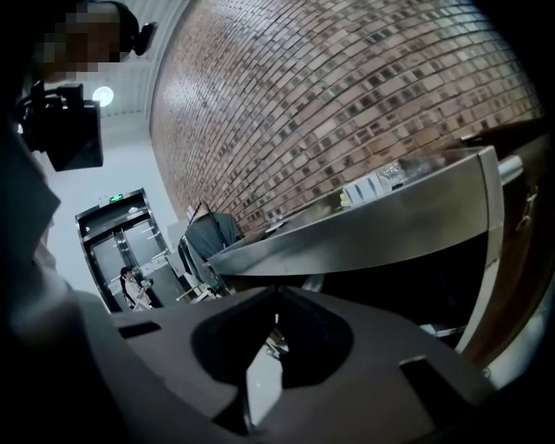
Depth estimate for the spot at pixel x=333, y=254, please.
Answer:
15.9 centimetres
How far from the camera would you say the spot at pixel x=354, y=173 is?
Answer:
51.2 centimetres
how far away is the spot at pixel x=205, y=114 from the camera in this shot
Answer:
91.3 centimetres
Which sits in front relative to the camera, the spot at pixel x=343, y=145 or the spot at pixel x=188, y=202?
Answer:
The spot at pixel x=343, y=145
What's the distance to the spot at pixel x=178, y=229 from the camera position?
Answer:
202.2 centimetres
